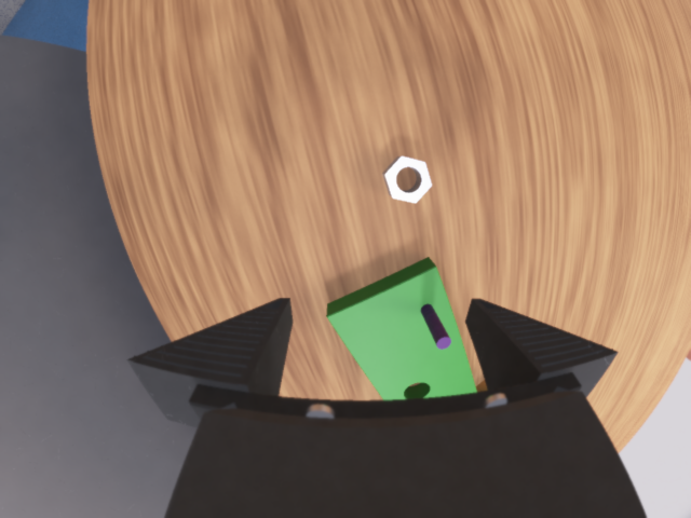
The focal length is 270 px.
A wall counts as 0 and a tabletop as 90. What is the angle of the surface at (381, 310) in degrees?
About 90°
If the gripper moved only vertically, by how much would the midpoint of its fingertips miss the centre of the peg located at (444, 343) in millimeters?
About 38 millimeters
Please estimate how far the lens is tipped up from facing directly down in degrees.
About 21°
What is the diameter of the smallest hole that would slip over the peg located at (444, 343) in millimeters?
About 7 millimeters
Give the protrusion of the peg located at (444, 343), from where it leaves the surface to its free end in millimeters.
About 29 millimeters
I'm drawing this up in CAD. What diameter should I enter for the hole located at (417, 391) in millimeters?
About 18 millimeters
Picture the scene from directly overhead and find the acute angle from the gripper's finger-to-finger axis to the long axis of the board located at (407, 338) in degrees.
About 63°
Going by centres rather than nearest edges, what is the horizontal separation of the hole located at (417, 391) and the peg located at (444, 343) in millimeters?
About 66 millimeters
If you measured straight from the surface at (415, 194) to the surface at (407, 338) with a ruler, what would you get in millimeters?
About 77 millimeters
